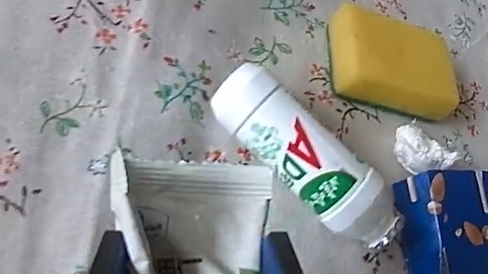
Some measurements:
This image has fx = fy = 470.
The yellow sponge is the target; the vertical direction the blue carton @ (457, 213) needs to travel in the image is up.
Moving the white bottle over to the blue carton @ (457, 213) requires a horizontal shift in the frame to the right.
In image terms, the vertical direction the yellow sponge must move to reach the white bottle is down.
the way the yellow sponge has to move sideways to be horizontally centred in the shot: left.
